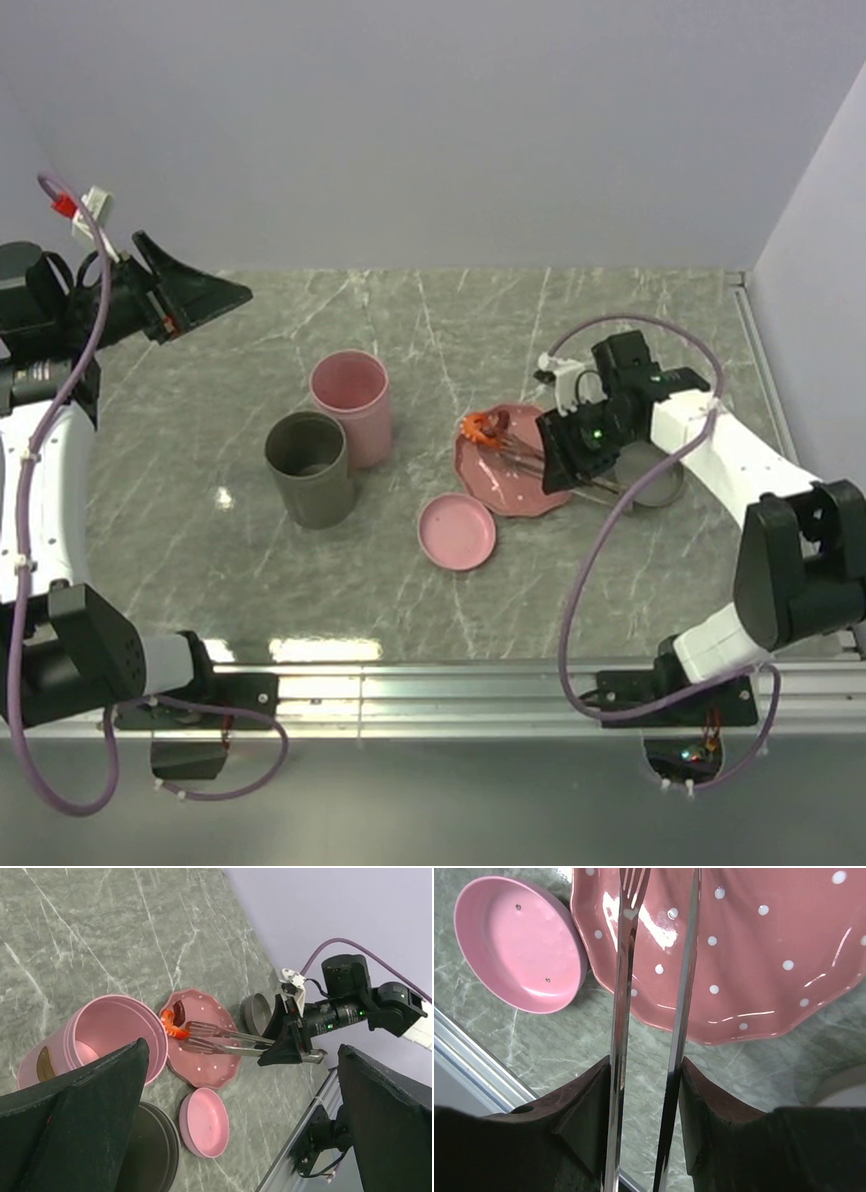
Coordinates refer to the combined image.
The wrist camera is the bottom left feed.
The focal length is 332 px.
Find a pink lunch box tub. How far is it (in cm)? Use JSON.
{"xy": [104, 1038], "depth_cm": 43.4}
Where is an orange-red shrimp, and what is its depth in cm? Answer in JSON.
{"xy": [173, 1027], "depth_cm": 56.7}
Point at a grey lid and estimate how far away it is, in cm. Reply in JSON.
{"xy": [256, 1013], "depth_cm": 80.4}
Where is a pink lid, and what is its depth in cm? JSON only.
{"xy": [203, 1122], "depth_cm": 56.4}
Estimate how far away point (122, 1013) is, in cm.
38.9
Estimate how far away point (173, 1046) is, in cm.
57.3
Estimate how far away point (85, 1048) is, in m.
0.455
